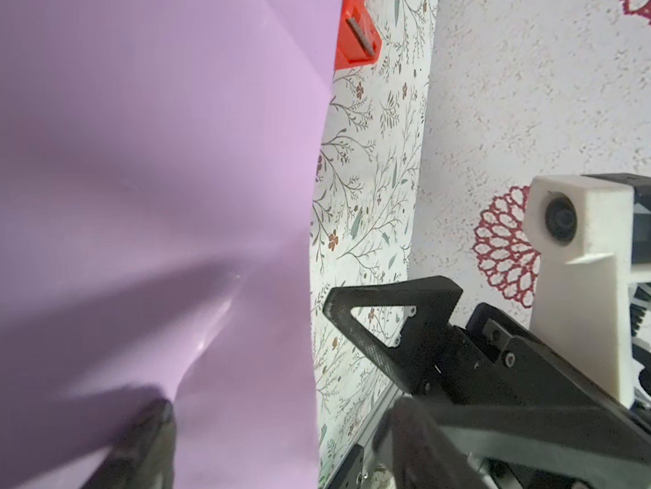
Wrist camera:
lateral correction for the lilac sheet at (55, 39) ... Left by 3 cm.
depth of the lilac sheet at (55, 39) ... 5 cm.
the lilac sheet at (55, 39) up/down offset (gripper frame) ... Up by 8 cm.
